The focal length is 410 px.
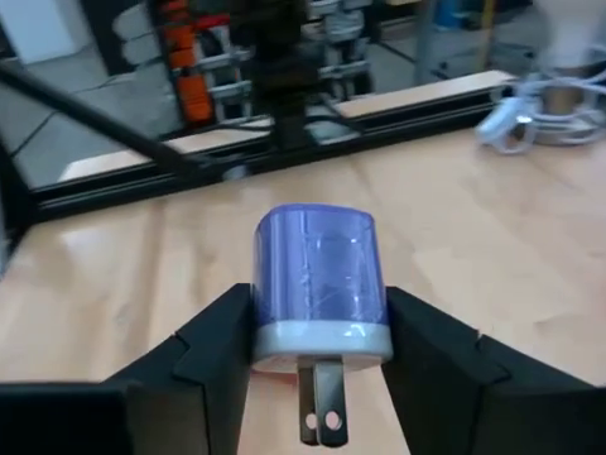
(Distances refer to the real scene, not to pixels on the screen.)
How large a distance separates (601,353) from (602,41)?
1.212 ft

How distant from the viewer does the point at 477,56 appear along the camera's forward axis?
334.0 centimetres

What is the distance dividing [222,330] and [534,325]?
28.4cm

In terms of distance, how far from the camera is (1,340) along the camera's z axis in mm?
335

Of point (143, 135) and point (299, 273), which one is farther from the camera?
point (143, 135)

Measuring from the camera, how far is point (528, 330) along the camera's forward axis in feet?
0.950

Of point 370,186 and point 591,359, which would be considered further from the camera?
point 370,186

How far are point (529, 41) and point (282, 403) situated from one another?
389.9 centimetres

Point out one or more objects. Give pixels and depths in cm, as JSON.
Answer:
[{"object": "small lavender-blue plug block", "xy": [317, 285], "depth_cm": 8.6}]

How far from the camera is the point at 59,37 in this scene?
13.463ft

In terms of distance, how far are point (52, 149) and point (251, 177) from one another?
9.892 ft

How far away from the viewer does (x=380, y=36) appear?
370.2cm

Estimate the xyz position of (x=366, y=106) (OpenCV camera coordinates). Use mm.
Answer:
(93, -180, 615)

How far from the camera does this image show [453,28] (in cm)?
369.0

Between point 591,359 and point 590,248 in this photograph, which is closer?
point 591,359

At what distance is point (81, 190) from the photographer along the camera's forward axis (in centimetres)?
51.6

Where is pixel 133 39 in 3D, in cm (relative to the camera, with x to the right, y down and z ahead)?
(-96.6, -106.4, 222.7)

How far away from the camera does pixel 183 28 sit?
2.107 meters
